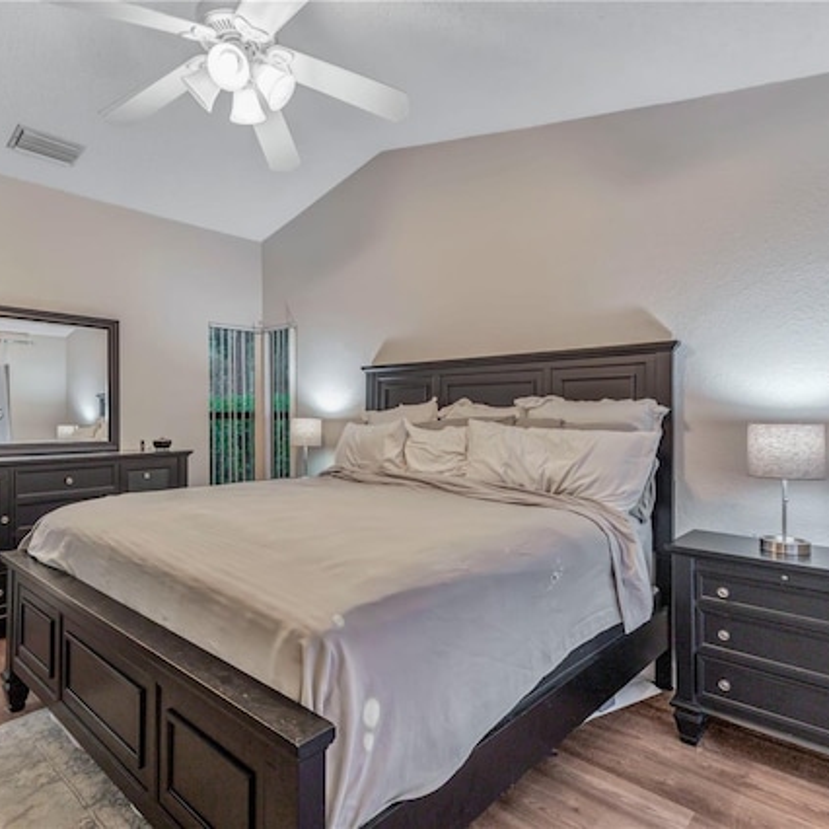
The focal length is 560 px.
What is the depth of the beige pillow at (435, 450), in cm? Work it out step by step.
Endpoints: (403, 449), (467, 449)
True span ≈ 35.7 cm
Span in pixels = 467 − 403 = 64 px
Depth = focal length × true span ÷ span in pixels = 560 × 35.7 ÷ 64 = 312.4 cm
